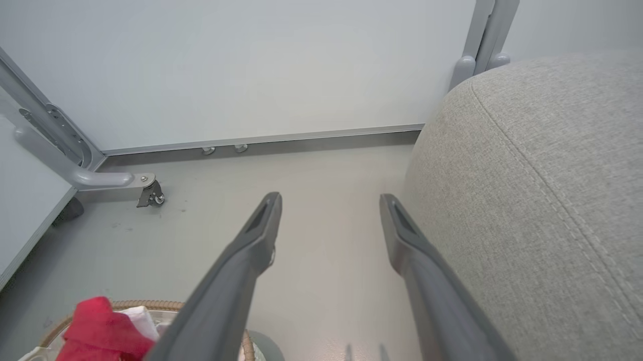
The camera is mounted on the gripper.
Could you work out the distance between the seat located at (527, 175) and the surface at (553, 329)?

Measured point to point, the seat located at (527, 175) and the surface at (553, 329) are 3.8 in apart.

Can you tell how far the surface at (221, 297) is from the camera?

The depth of the surface at (221, 297) is 2.5 in.

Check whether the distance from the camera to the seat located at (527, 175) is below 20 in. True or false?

True

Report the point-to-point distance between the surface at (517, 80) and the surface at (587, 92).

The distance of the surface at (517, 80) from the surface at (587, 92) is about 2.2 in.

